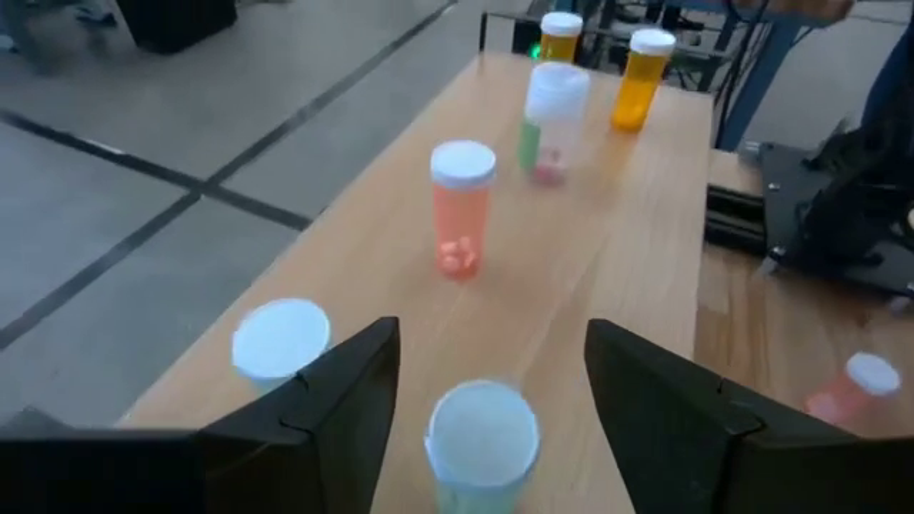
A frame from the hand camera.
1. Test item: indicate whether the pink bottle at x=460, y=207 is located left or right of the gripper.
left
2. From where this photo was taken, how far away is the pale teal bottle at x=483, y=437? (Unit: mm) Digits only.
105
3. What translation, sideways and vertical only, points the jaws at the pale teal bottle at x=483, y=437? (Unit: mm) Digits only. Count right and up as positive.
-5, -18
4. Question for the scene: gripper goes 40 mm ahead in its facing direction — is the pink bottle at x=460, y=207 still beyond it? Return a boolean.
True
